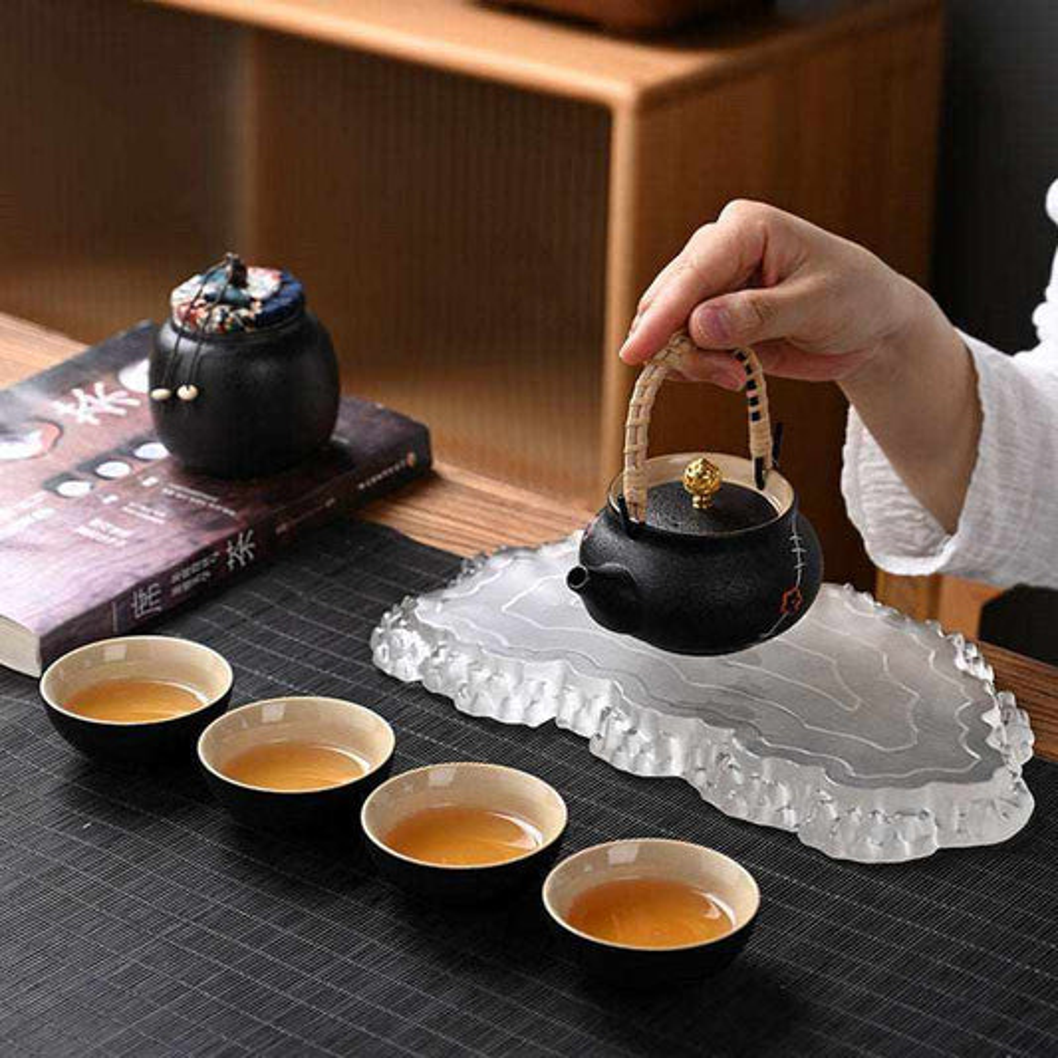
**Question:** Estimate how far from the lens the black tea caddy is. Reply in plain English.
**Answer:** Its depth is about 4.3ft.

**Question:** What distance separates the floral patterned lid seen at x=235, y=298 from the camera? Reply in plain English.
**Answer:** It's about 4.3ft away.

**Question:** The spot at x=487, y=554 nearer to the lens than the black teapot seen at x=697, y=534?
**Answer:** no

**Question:** Identify the one closer to the camera: the spot at x=779, y=237 or the spot at x=719, y=159. Reply in plain English.
**Answer:** The closer one is the spot at x=779, y=237.

**Question:** Camera-to-spot at x=2, y=433 range? Reply in plain English.
**Answer:** Around 4.5ft.

